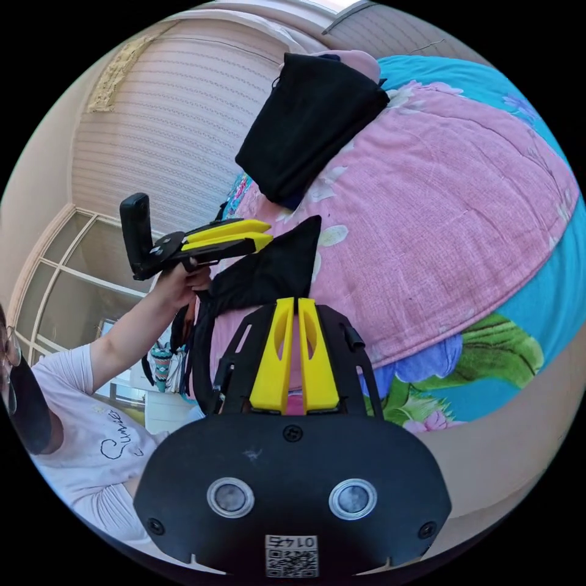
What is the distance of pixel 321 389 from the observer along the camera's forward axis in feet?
0.207

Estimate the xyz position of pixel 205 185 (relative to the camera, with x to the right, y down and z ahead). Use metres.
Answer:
(-1.084, -1.403, 1.691)

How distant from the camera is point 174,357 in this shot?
1127 mm

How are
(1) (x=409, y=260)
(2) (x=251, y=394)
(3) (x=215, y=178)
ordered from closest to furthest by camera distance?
(2) (x=251, y=394) → (1) (x=409, y=260) → (3) (x=215, y=178)

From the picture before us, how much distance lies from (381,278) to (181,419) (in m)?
2.196

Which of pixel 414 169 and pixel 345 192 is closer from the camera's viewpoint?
pixel 414 169

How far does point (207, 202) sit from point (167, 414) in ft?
8.445

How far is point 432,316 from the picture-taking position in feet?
0.336

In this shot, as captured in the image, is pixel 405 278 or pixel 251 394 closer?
pixel 251 394

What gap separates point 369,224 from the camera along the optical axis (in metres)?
0.163

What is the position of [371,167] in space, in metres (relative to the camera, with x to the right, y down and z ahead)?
(0.106, -0.178, 0.178)

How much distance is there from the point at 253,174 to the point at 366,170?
11.47 inches

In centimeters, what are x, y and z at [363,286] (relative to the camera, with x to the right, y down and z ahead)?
(6.7, -1.2, 15.5)

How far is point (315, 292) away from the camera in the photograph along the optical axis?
0.690ft

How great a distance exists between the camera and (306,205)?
0.951 feet

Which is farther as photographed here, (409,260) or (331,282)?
(331,282)

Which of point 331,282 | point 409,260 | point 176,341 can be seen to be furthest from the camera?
point 176,341

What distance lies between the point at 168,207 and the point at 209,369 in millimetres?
2355

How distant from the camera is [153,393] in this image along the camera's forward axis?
1.317 meters

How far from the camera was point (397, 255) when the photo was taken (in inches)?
5.17

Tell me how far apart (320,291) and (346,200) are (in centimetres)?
12.8

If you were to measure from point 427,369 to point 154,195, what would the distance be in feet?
9.066

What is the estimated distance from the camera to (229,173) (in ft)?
5.404
